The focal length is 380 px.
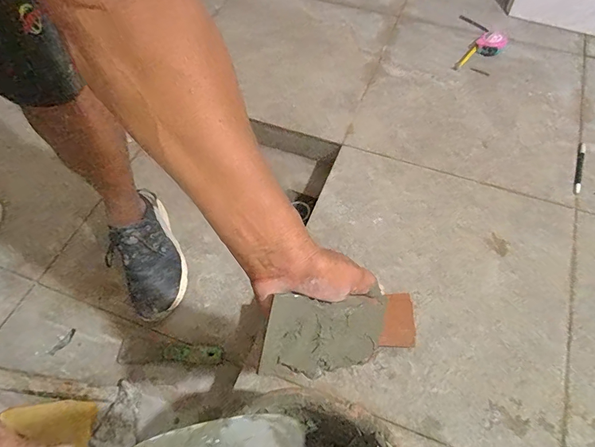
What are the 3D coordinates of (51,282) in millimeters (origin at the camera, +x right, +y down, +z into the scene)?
(-493, 120, 803)

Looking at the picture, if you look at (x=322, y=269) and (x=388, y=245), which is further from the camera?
(x=388, y=245)

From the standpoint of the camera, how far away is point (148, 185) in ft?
2.88

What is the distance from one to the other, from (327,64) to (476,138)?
39.7cm

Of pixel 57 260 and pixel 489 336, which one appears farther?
pixel 57 260

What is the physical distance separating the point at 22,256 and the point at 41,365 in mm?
246

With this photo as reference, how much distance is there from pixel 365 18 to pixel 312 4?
0.14 meters

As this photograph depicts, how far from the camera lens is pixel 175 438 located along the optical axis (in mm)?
262

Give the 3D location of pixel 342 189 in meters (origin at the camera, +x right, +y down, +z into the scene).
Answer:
(0.092, -0.069, 0.759)

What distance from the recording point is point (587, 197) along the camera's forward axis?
70.4cm

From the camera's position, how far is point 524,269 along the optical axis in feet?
2.14

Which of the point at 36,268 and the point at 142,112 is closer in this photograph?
the point at 142,112

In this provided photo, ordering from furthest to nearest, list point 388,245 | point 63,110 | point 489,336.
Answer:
point 388,245 → point 489,336 → point 63,110

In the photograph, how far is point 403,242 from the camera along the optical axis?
0.69 m

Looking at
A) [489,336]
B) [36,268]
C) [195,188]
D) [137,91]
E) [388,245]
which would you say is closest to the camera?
[137,91]

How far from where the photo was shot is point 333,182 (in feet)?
2.52

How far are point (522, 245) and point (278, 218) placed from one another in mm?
552

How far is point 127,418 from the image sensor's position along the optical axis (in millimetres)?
654

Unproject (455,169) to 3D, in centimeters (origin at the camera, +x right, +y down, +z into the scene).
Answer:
(32.6, -11.0, 76.0)

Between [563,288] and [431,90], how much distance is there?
497 millimetres

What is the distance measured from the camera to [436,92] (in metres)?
0.84

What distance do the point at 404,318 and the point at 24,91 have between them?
0.62 meters

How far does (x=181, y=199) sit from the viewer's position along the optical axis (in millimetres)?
872
